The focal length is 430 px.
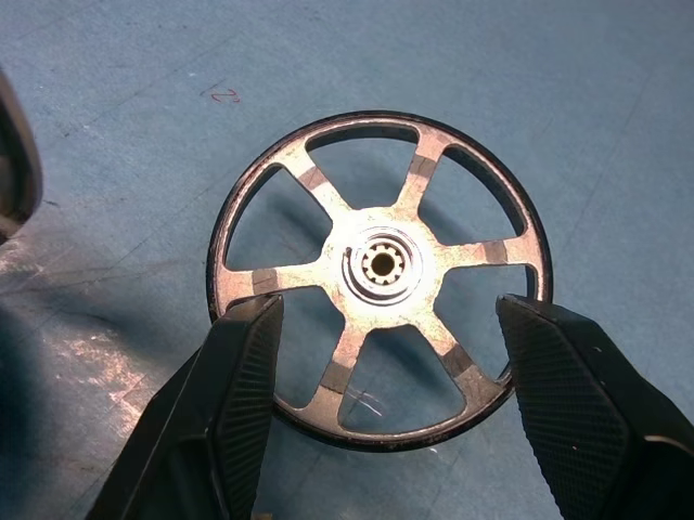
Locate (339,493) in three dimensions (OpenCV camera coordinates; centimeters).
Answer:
(0.0, 6.5, 11.9)

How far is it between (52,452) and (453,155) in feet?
0.410

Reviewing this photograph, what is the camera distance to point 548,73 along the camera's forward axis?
231mm

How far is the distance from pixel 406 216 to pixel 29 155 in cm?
7.7

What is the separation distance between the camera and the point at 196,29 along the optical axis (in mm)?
168

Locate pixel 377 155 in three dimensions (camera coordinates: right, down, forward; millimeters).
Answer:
(14, -42, 171)

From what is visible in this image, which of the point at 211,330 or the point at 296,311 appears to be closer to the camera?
the point at 211,330

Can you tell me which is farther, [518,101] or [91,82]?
[518,101]

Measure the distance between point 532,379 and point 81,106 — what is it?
15.5 centimetres

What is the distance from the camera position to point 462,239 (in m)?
0.166

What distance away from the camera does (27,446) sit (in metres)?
0.103

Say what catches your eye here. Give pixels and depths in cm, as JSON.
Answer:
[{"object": "spoked rotor", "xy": [380, 272], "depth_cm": 10.4}]

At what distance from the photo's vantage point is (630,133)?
0.232m

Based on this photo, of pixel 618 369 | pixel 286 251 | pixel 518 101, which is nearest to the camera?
pixel 618 369

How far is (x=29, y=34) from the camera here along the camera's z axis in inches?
5.71

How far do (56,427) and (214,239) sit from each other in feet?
0.198

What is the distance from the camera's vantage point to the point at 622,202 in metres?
0.207

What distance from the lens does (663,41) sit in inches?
11.23
